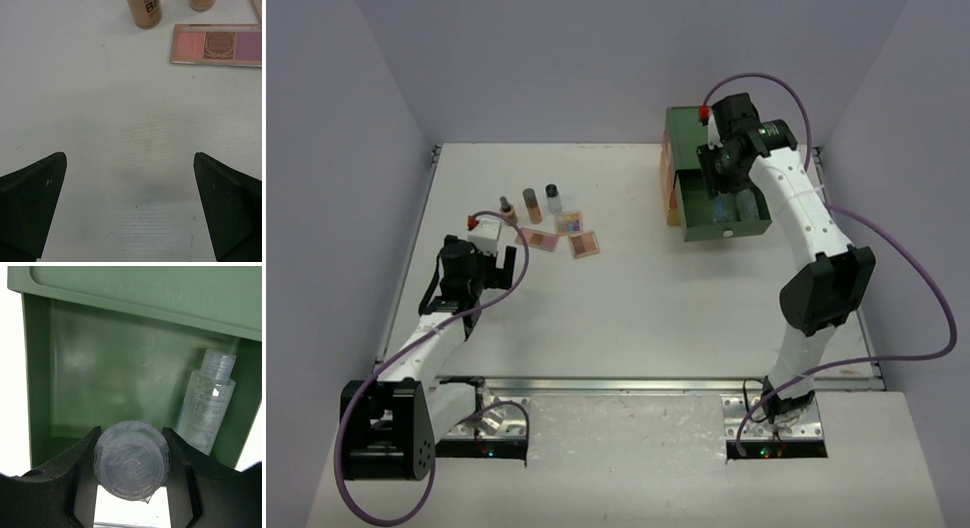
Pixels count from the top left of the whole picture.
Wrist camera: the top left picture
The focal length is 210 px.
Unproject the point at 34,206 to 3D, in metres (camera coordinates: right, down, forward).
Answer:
(-0.048, 0.038, 0.107)

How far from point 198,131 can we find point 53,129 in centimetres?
18.0

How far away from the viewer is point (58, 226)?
25.3 centimetres

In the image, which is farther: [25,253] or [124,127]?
[124,127]

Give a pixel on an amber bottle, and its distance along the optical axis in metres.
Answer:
(146, 12), 0.238 metres

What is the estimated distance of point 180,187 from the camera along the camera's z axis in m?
0.224

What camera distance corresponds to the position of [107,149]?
0.829 ft

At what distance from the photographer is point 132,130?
0.816ft

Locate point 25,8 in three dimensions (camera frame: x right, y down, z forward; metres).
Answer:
(-0.158, -0.184, 0.325)

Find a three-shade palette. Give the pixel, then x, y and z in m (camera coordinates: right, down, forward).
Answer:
(222, 44), at (0.101, -0.096, 0.233)

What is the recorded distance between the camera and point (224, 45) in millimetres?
232

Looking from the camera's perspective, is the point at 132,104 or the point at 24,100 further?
the point at 24,100

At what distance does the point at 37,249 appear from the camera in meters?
0.109

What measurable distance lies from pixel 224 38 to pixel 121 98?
0.135 metres

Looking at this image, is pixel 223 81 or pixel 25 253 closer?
pixel 25 253

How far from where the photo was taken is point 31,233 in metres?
0.104

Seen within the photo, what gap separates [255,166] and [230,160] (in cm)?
2.4

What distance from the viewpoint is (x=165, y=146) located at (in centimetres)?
23.5

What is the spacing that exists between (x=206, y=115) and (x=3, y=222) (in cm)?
20.4
